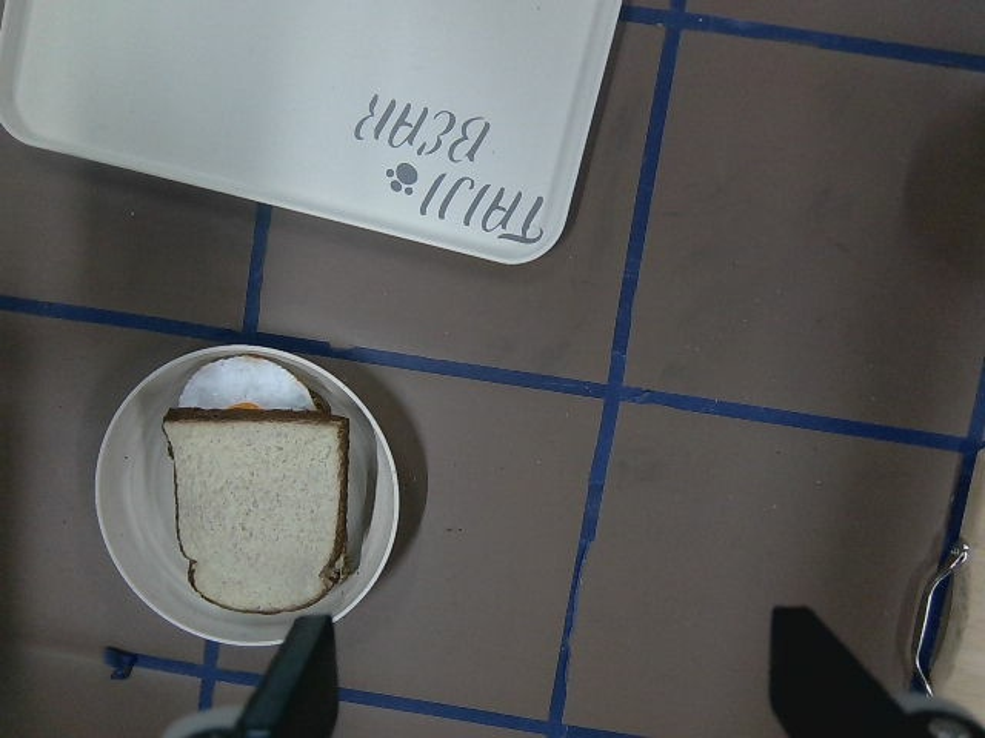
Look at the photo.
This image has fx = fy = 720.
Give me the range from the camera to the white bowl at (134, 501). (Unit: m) About 0.489 meters.
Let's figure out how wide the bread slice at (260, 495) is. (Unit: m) About 0.107 meters.
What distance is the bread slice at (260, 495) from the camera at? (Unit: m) About 0.452 meters.
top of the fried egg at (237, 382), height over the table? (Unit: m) About 0.024 meters.
